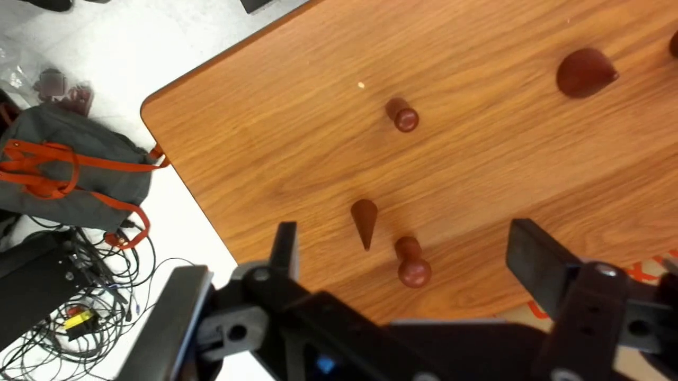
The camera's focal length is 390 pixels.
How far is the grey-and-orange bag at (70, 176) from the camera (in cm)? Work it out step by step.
True size ≈ 29.0 cm
Edges: (56, 221), (90, 119)
Size in the image = √((90 − 56)² + (221 − 119)²) = 108 px
Depth = focal length × true size ÷ size in the image = 390 × 29.0 ÷ 108 = 104.7 cm
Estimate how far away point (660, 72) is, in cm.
30.0
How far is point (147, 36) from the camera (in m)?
1.04
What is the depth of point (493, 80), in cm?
31.2
